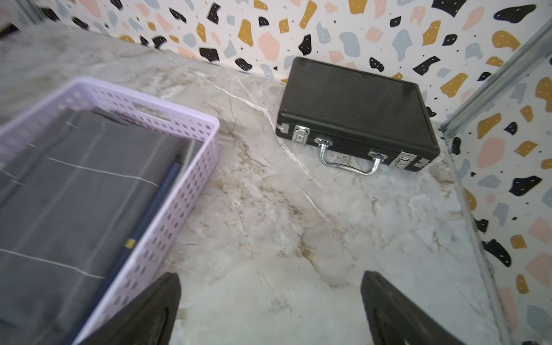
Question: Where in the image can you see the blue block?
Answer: no blue block in view

Question: In this picture, how far from the camera is the spot at x=470, y=305? No need to be exact.
Answer: around 271 mm

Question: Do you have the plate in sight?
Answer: no

Question: What distance separates the spot at x=197, y=139 from the camera? No need to be exact.
Answer: around 334 mm

Question: Locate the case and estimate the distance from the camera (mm).
Answer: x=355, y=101, 383 mm

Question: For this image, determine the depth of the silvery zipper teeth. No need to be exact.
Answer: no silvery zipper teeth in this image

